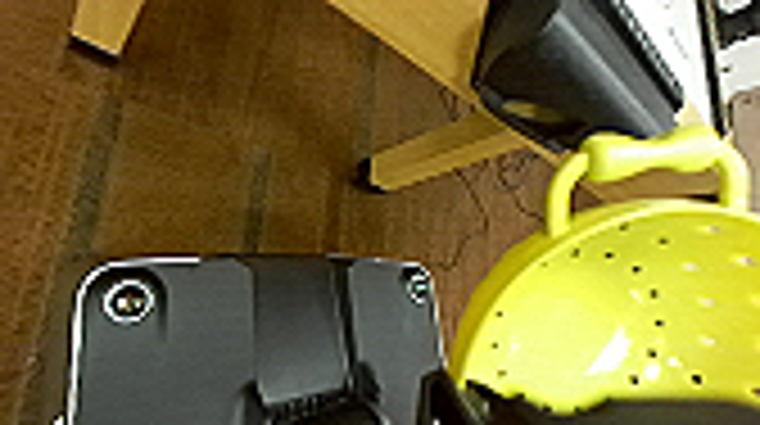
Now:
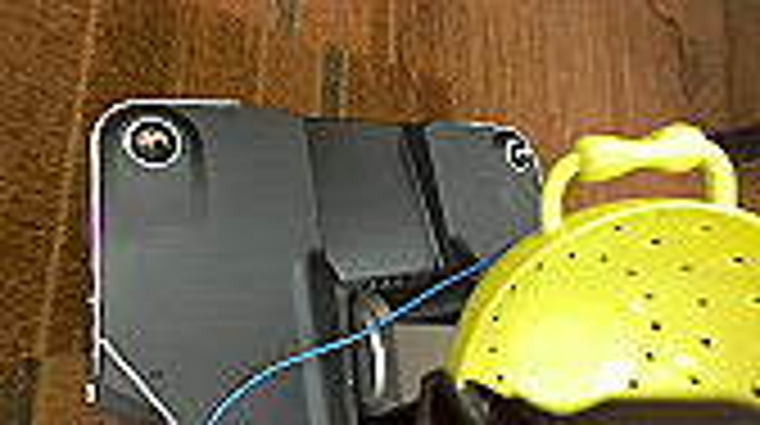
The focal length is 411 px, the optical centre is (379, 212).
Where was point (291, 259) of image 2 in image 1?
[229, 392]
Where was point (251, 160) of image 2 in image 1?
[205, 308]
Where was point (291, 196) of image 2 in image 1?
[235, 338]
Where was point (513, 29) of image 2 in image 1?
hidden
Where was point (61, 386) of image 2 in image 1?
out of view
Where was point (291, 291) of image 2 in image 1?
[227, 422]
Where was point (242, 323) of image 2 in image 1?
out of view
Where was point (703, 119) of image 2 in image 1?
hidden
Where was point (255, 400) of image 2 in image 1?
out of view
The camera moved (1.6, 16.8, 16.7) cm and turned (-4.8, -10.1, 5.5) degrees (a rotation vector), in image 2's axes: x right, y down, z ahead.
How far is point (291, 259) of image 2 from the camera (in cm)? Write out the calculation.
In image 1: (229, 392)
Lens distortion: small
Without the rotation = (229, 392) rotated by (4.8, 10.1, -5.5) degrees = (325, 355)
Shift in y = 355 - 259 = 96 px
Pixels from centre = 355 - 212 = 143 px
Depth = (focal length * move down - pixels from centre * move ahead) / shift = (411 * 16.8 - 143 * 16.7) / 96 = (6904.8 - 2388.1) / 96 = 4516.7 / 96 = 47.0 cm
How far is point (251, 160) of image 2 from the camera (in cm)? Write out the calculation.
In image 1: (205, 308)
Lens distortion: small
Without the rotation = (205, 308) rotated by (4.8, 10.1, -5.5) degrees = (295, 280)
Shift in y = 280 - 160 = 120 px
Pixels from centre = 280 - 212 = 68 px
Depth = (focal length * move down - pixels from centre * move ahead) / shift = (411 * 16.8 - 68 * 16.7) / 120 = (6904.8 - 1135.6) / 120 = 5769.2 / 120 = 48.1 cm
